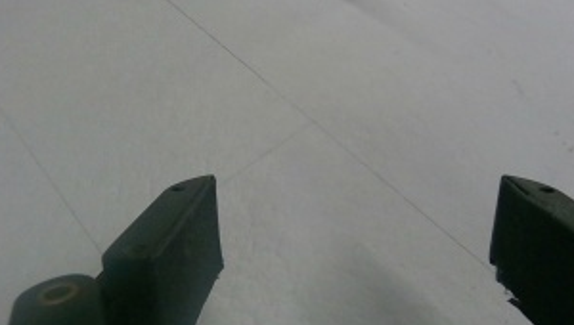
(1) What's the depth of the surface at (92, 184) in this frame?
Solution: It's 16.0 cm away.
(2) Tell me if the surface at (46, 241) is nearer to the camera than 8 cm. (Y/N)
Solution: N
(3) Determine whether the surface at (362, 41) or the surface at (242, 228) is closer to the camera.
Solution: Closer: the surface at (242, 228)
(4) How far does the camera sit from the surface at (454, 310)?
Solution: 13.0 cm, roughly.
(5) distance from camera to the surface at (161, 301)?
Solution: I'd estimate 6.9 cm.
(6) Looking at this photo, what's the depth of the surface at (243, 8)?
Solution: About 22.0 cm from the camera.
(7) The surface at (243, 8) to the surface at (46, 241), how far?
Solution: My estimate is 14.3 cm.
